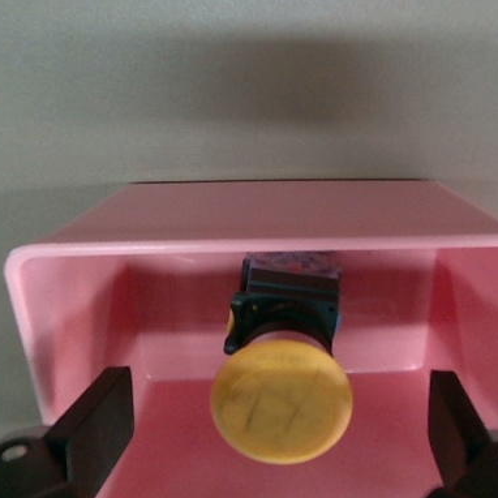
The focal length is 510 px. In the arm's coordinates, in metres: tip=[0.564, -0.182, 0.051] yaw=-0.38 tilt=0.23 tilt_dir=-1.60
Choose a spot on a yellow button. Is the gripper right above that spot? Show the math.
Yellow button: at (283, 396)
Going straight down, the gripper lands at: (285, 382)
Gap right in the image ≈ 0.000 m
Gap up in the image ≈ 0.017 m (measured parallel to the ground, though from here the point appears below the landing spot)
Image right, in the arm's axes = (cos(yaw), sin(yaw)) = (cos(-0.38), sin(-0.38)) = (0.929, -0.371)
Image up, in the arm's axes = (-sin(yaw), cos(yaw)) = (0.371, 0.929)
Move = gap right × image right + gap up × image up = 0.000 × (0.929, -0.371) + 0.017 × (0.371, 0.929) = (0.006, 0.016) m
Target = tip + move = (0.564, -0.182) + (0.006, 0.016) = (0.570, -0.166) m
Length of the move = √(0.006² + 0.016²) = 0.017 m
Lined up (within 0.02 m)? 0.017 < 0.02, so yes
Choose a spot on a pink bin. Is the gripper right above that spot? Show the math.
Pink bin: at (497, 288)
Going straight down, the gripper lands at: (285, 382)
Gap right in the image ≈ 0.071 m
Gap up in the image ≈ 0.027 m
Image right, in the arm's axes = (cos(yaw), sin(yaw)) = (cos(-0.38), sin(-0.38)) = (0.929, -0.371)
Image up, in the arm's axes = (-sin(yaw), cos(yaw)) = (0.371, 0.929)
Move = gap right × image right + gap up × image up = 0.071 × (0.929, -0.371) + 0.027 × (0.371, 0.929) = (0.076, -0.001) m
Target = tip + move = (0.564, -0.182) + (0.076, -0.001) = (0.640, -0.183) m
Length of the move = √(0.076² + (-0.001)²) = 0.076 m
Lined up (within 0.02 m)? 0.076 ≥ 0.02, so no
